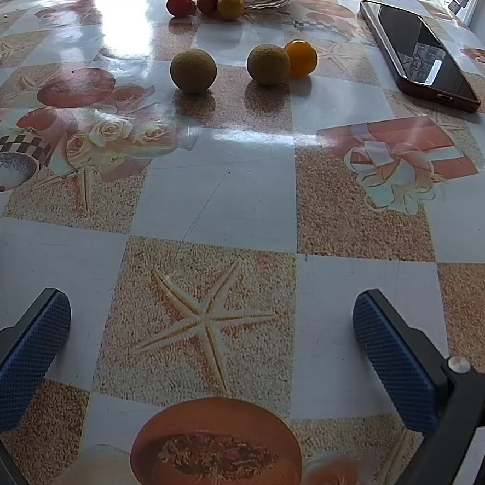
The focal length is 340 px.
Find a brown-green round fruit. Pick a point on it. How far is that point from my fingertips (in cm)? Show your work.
Where the fingertips would meet: at (213, 290), depth ≈ 12.9 cm
Brown-green round fruit: at (192, 67), depth ≈ 17.1 cm
Ahead = object depth − fingertip depth = 17.1 − 12.9 = 4.2 cm
Right of the fingertips ≈ -1.0 cm
Down from the fingertips ≈ -10.7 cm
Total distance = √(ahead² + right² + down²) = √(4.2² + (-1.0)² + (-10.7)²) = 11.5 cm
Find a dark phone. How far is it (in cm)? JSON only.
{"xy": [427, 71], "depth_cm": 20.0}
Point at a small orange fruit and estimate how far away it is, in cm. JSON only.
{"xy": [302, 55], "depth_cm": 18.2}
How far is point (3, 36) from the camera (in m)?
0.25
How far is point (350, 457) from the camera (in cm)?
7.9
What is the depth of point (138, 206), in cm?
13.9
